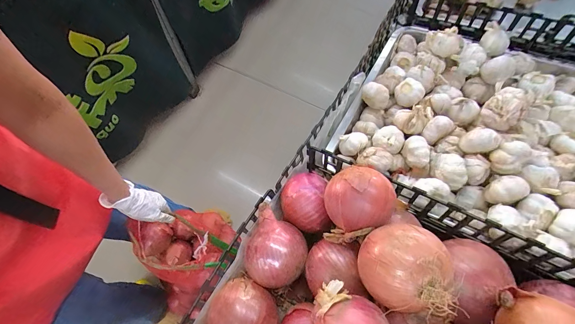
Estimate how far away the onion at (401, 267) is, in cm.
29.6
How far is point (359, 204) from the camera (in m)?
0.319
